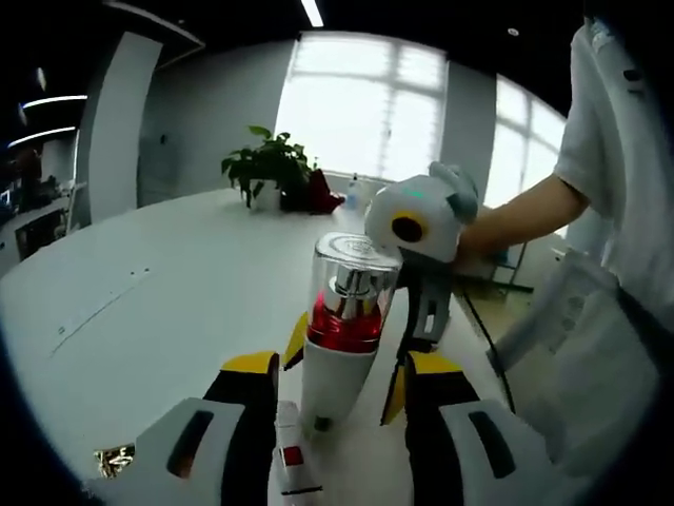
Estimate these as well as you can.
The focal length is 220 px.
**So how far is the spot at pixel <507, 264> from the spot at pixel <190, 150>, in metres?**
4.14

**Which has the larger distance to the camera, the spot at pixel <309, 114> or the spot at pixel <195, 387>?**
spot at pixel <309, 114>

**Which is nearer in depth, the spot at pixel <190, 150> or the spot at pixel <310, 440>?**
spot at pixel <310, 440>

